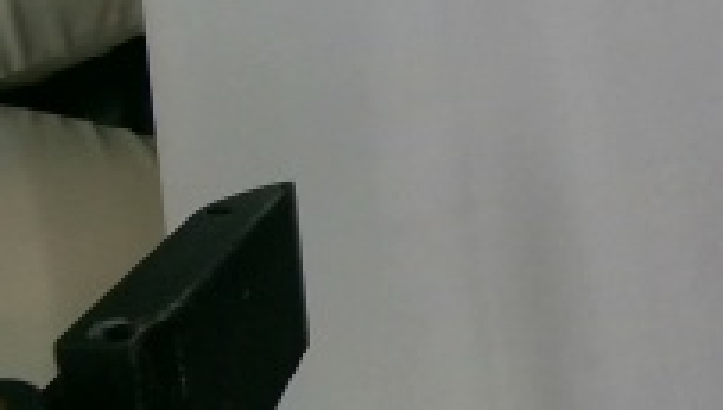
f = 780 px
Measured in 3D, the distance from the spot at (x=436, y=48) to the spot at (x=179, y=311) is 16.8 centimetres.
In this image, the depth of the spot at (x=40, y=108) is roughly 48.5 centimetres.
As the crow flies, the spot at (x=105, y=197) to the spot at (x=122, y=226) is 1.8 centimetres.
The distance from the camera to the spot at (x=122, y=226) is 36.8 centimetres.
For the spot at (x=179, y=311) versus the spot at (x=511, y=126), closer to the camera is the spot at (x=179, y=311).
Measured from the camera, the spot at (x=436, y=48) is 23.0 centimetres away.
The distance from the camera to the spot at (x=105, y=197) comes out to 37.5 centimetres.
From the viewpoint of this photo, the spot at (x=714, y=155) is 21.0 centimetres away.
